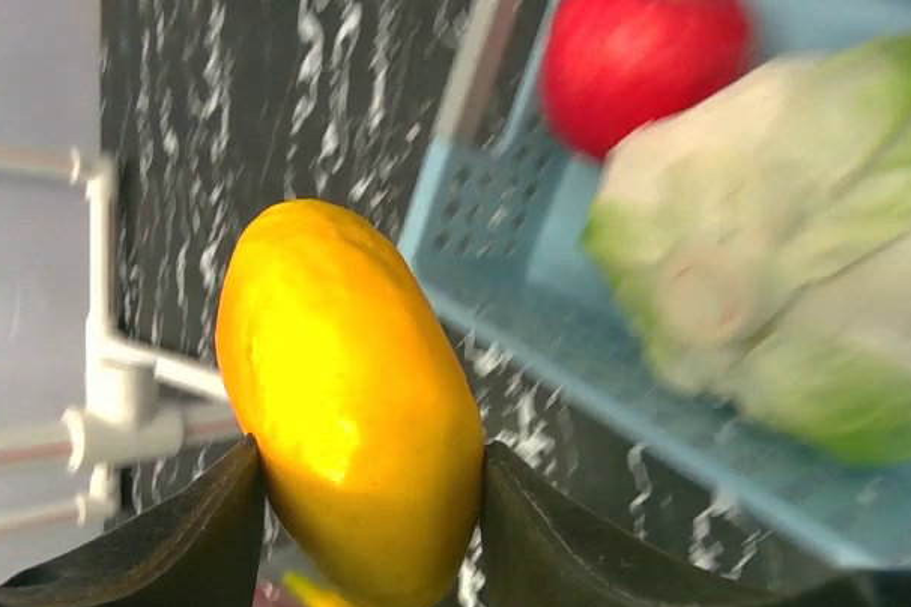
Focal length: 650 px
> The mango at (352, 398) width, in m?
0.044 m.
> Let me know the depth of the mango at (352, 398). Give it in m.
0.123 m.
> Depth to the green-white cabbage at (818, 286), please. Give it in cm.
18.2 cm.
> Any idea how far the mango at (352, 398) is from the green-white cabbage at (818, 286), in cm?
14.4 cm.
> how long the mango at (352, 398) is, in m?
0.099 m.
